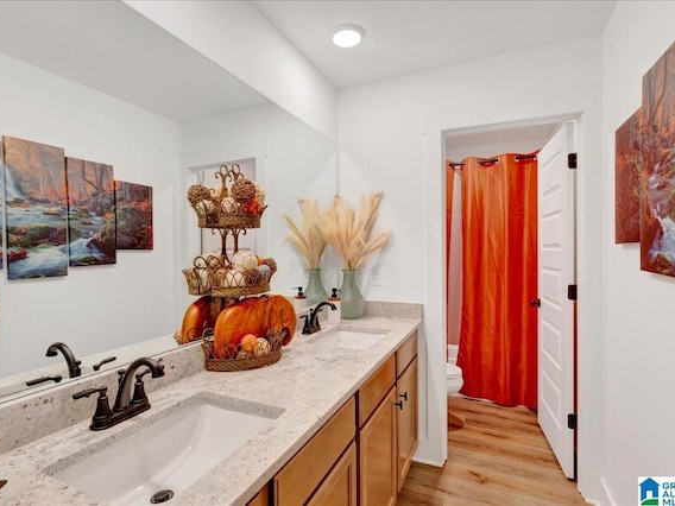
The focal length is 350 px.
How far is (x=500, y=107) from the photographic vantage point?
204cm

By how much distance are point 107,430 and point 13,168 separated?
0.67 m

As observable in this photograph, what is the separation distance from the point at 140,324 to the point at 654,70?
6.32 feet

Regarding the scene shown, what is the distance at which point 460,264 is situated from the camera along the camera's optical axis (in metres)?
3.57

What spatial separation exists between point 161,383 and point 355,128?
1.91 metres

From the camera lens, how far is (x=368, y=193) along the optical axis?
7.70 ft

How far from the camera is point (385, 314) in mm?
2288

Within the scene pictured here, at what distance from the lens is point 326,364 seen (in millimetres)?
1398

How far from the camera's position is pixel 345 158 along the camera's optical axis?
243 cm

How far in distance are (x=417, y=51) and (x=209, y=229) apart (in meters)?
1.56

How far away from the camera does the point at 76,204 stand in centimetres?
94

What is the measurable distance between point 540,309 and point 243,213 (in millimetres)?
2256

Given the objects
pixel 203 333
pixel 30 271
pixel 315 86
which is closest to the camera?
pixel 30 271

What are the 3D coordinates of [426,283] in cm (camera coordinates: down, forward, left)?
(19, 222, -55)

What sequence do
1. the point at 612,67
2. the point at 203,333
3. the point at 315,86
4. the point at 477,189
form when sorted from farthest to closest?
the point at 477,189, the point at 315,86, the point at 612,67, the point at 203,333

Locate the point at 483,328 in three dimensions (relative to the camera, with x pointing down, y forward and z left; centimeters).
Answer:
(67, 315, -129)

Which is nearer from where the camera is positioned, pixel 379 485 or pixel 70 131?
pixel 70 131

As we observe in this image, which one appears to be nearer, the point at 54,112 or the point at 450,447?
the point at 54,112

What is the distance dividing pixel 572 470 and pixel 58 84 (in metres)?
2.84

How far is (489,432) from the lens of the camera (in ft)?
8.30

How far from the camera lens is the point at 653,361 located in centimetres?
127

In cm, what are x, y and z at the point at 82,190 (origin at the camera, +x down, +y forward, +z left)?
(-17, 95, 69)
